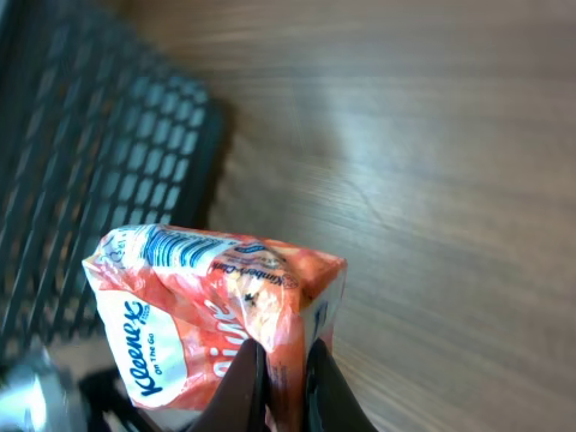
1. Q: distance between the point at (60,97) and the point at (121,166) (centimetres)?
about 9.1 cm
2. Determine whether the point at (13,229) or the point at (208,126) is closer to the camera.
the point at (13,229)
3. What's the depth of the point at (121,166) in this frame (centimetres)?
about 41.6 cm
